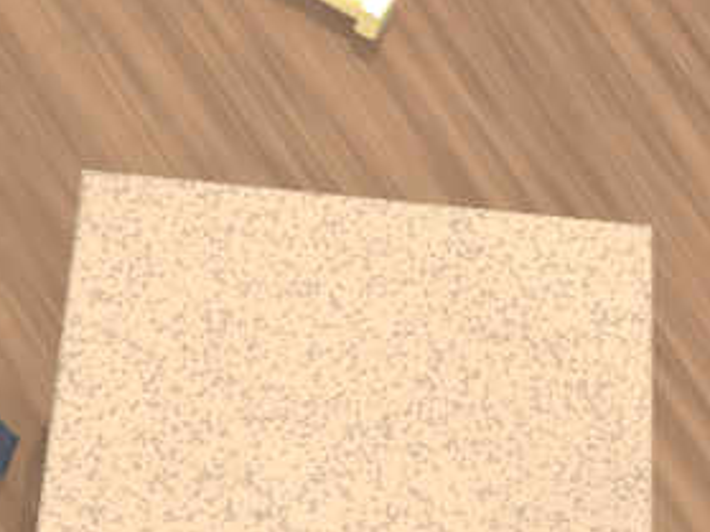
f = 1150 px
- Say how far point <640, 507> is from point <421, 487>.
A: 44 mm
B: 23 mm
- A
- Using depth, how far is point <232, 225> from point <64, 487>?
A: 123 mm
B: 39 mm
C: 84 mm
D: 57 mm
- D
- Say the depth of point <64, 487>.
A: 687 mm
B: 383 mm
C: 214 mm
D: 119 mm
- C
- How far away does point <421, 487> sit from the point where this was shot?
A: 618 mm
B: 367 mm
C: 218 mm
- C
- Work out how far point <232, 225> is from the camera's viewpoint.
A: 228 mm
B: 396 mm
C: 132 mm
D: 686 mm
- A
